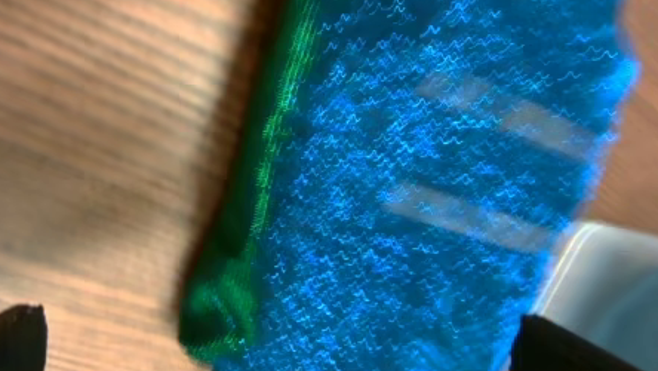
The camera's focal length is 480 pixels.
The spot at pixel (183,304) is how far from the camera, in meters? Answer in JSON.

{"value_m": 0.206}

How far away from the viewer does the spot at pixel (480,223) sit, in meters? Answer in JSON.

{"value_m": 0.210}

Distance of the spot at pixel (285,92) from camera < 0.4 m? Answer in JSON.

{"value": true}

